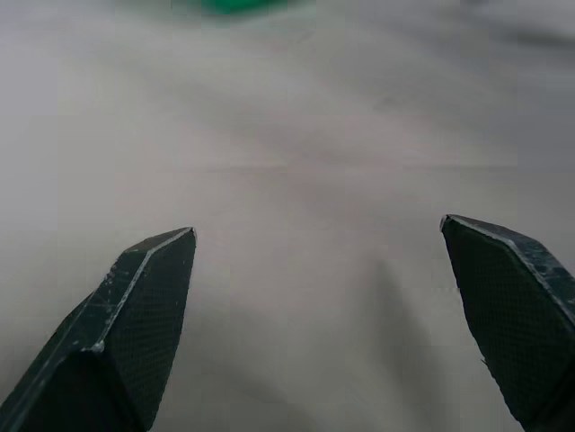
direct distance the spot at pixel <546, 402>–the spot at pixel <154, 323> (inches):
3
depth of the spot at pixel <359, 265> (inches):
5
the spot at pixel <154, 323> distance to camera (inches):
3
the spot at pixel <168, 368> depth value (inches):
3
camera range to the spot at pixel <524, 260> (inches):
3
